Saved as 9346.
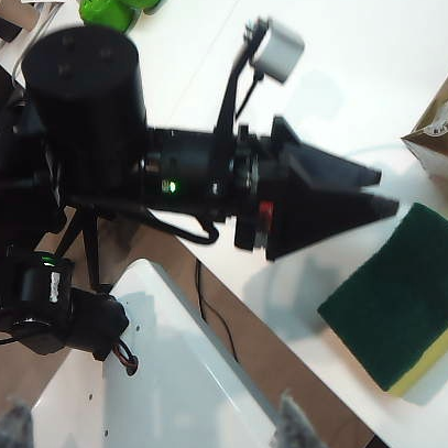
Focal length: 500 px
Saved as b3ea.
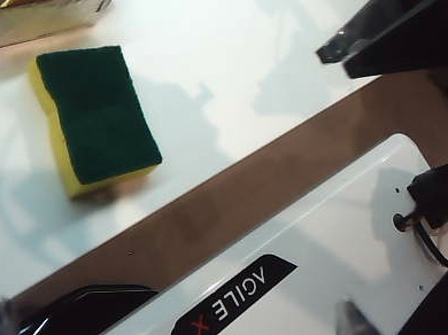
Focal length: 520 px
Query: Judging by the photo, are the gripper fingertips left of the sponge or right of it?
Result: Right
